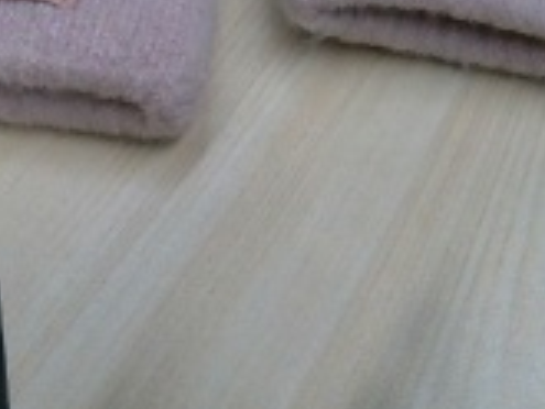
Question: Next: the point at <487, 117> or the thick pink cuff at <8, 18>, which is closer to the camera? Answer in JSON.
Answer: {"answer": "thick pink cuff at <8, 18>"}

Question: Is the point at <229, 400> further back in the scene than the point at <450, 28>? Answer in JSON.
Answer: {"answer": false}

Question: Tell me how far into the scene the point at <371, 278> sits, measured from the camera. [inches] Roughly is fine. Answer in JSON.
Answer: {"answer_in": 5}

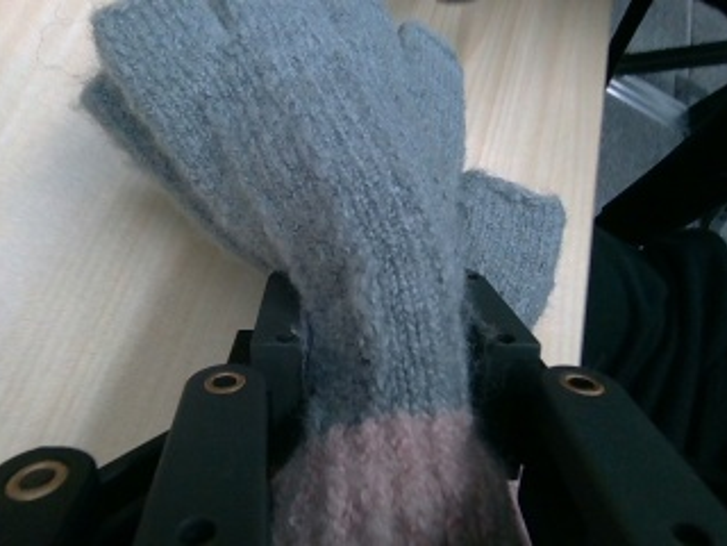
Question: Next: the grey glove at <360, 228> or the point at <598, 108>, which is closer to the camera? Answer in JSON.
Answer: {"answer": "grey glove at <360, 228>"}

Question: Is the point at <171, 251> further back in the scene than the point at <112, 499>? Answer in JSON.
Answer: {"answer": true}

Question: Tell me how far into the scene the point at <355, 444> sits, measured from the camera. [inches] Roughly is fine. Answer in JSON.
Answer: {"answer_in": 3}

